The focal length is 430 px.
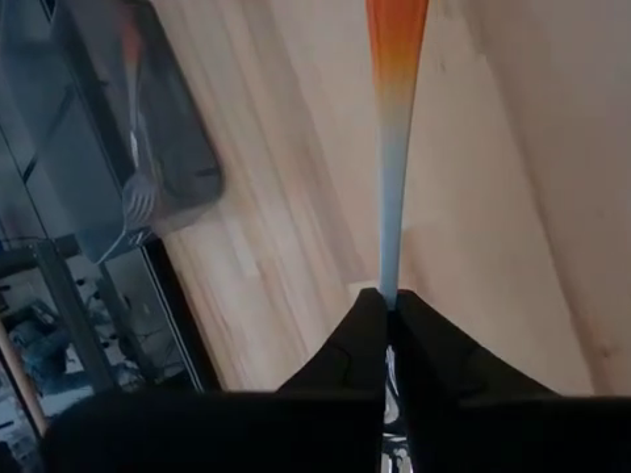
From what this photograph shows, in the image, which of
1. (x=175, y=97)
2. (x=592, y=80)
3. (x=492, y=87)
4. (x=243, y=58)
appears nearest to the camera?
(x=592, y=80)

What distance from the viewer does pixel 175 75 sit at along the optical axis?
0.350 meters

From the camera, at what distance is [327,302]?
301mm

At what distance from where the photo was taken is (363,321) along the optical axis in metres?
0.084

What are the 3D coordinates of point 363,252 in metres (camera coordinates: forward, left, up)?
(0.263, -0.030, -0.010)

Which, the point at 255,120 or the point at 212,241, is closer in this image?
the point at 255,120

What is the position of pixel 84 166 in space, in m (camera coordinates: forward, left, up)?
(0.382, 0.195, 0.060)

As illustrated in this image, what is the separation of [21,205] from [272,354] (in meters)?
4.356

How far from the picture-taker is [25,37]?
14.61 inches

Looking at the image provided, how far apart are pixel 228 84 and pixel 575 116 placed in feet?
0.758

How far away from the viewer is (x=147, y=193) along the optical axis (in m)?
0.304

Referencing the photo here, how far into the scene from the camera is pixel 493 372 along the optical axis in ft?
0.205

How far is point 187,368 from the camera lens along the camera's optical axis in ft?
1.543

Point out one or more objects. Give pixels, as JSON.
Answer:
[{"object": "orange-handled silver utensil", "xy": [392, 118]}]

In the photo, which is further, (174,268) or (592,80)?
(174,268)

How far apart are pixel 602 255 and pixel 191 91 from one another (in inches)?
12.06

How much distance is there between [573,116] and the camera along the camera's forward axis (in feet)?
0.521

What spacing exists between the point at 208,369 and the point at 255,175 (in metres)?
0.254
